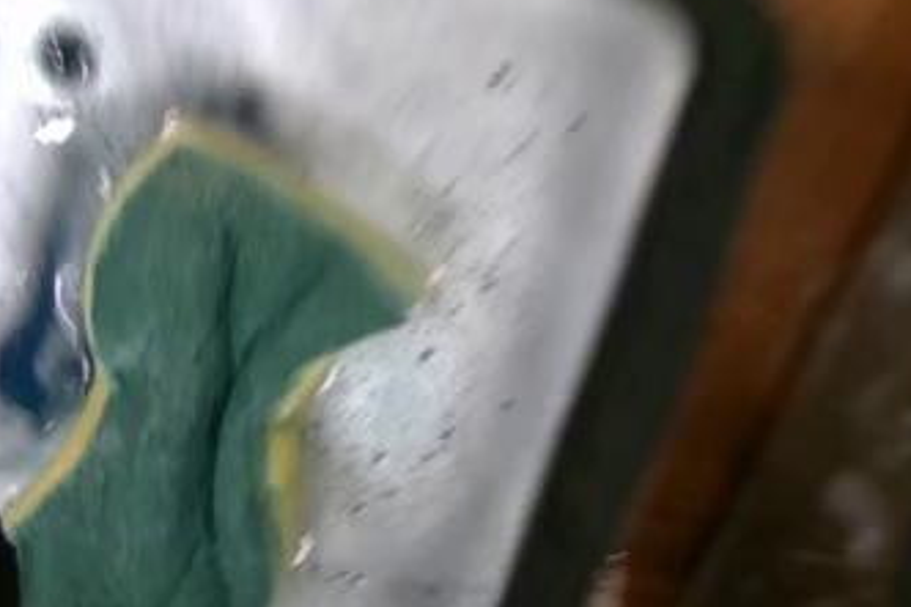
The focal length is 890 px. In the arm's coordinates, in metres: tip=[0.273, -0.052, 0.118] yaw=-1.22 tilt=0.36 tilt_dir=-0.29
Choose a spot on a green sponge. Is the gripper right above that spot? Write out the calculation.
Green sponge: pixel (240, 276)
Where the gripper would land: (344, 305)
Offset right in the image ~ -0.023 m
Offset up in the image ~ 0.008 m
Image right, in the arm's axes = (cos(yaw), sin(yaw)) = (cos(-1.22), sin(-1.22)) = (0.344, -0.939)
Image up, in the arm's axes = (-sin(yaw), cos(yaw)) = (0.939, 0.344)
Move = offset right * image right + offset up * image up = -0.023 * (0.344, -0.939) + 0.008 * (0.939, 0.344) = (0.000, 0.024) m
New position = tip + move = (0.273, -0.052) + (0.000, 0.024) = (0.273, -0.028) m
Distance to move = sqrt(0.000**2 + 0.024**2) = 0.024 m
Lined up (within 0.02 m)? 0.024 >= 0.02, so no
